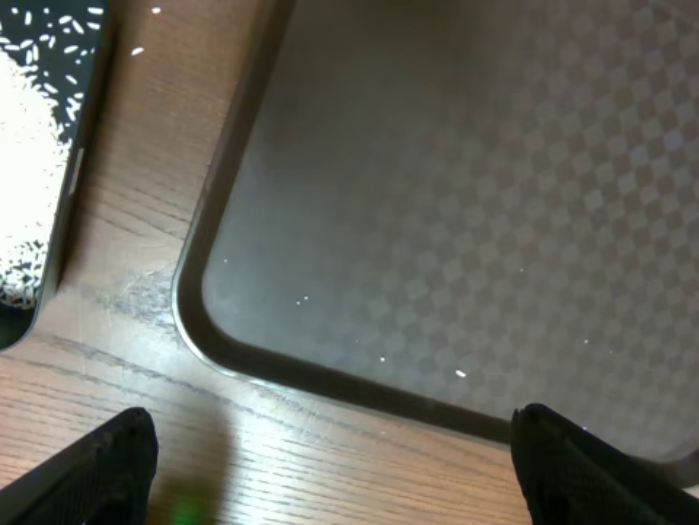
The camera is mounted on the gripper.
Q1. Would the gripper still be short of the brown serving tray at x=492, y=239 after advancing 10 centimeters in the direction it points? Return a boolean.
A1. True

Q2. Is the brown serving tray at x=492, y=239 left or right of the gripper, and by how much (cm)?
A2. 9.6 right

